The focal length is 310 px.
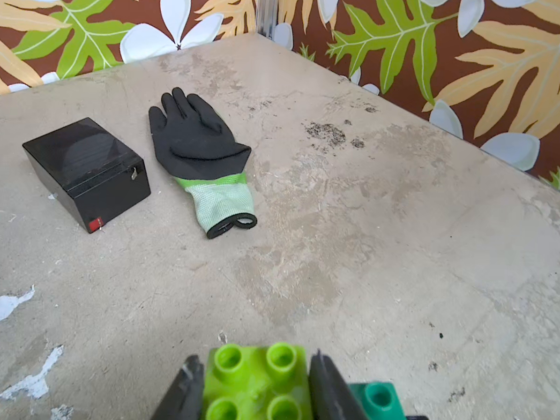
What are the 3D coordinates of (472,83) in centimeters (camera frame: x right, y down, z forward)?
(29.7, -18.6, 50.4)

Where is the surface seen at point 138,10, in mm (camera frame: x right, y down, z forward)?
(-246, -324, 516)

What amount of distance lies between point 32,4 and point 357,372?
0.584 meters

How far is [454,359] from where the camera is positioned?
26.2 cm

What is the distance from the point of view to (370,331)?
0.266m

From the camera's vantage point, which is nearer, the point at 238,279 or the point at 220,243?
the point at 238,279

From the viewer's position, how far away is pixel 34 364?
0.214 m

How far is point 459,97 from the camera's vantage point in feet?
1.721

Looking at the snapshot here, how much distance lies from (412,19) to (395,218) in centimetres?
35.7

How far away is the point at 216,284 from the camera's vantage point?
27.2cm

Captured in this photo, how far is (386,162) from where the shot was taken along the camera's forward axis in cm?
41.8

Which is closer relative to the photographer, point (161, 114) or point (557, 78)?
point (161, 114)

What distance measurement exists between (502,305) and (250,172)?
0.274 m

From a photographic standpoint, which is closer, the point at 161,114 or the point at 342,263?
the point at 342,263

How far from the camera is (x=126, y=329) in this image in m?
0.237

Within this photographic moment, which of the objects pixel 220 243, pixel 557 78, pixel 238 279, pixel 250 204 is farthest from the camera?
pixel 557 78

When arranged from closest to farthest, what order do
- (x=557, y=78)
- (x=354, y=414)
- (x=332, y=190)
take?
(x=354, y=414)
(x=332, y=190)
(x=557, y=78)

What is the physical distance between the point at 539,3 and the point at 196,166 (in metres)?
0.471

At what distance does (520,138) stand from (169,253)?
525mm

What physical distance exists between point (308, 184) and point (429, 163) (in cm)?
17.6

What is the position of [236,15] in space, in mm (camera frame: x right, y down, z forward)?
(-97, -398, 666)

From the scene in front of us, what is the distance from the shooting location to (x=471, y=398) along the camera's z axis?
24.5 cm

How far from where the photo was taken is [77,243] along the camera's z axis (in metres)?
0.277
